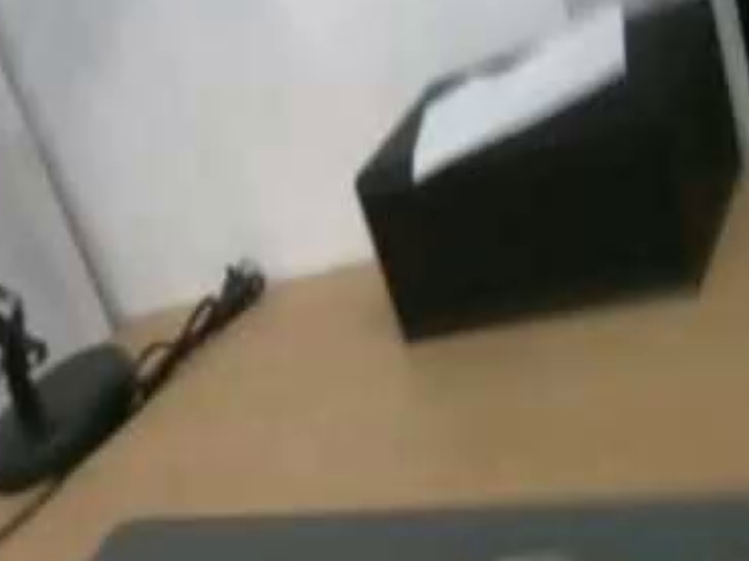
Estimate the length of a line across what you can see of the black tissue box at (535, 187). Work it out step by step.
Physical size ≈ 23.1 cm
Endpoints: (371, 237), (735, 128)
Size in pixels = sqrt((735 - 371)^2 + (237 - 128)^2) = 380 px
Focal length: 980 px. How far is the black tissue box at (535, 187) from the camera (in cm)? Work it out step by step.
Distance from the camera = focal length * physical size / size in pixels = 980 * 23.1 / 380 = 59.6 cm
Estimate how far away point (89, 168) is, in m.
0.96
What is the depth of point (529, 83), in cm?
60.6
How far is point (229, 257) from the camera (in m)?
0.91
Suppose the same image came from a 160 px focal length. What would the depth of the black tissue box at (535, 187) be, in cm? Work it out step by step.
Distance from the camera = focal length * physical size / size in pixels = 160 * 23.1 / 380 = 9.7 cm
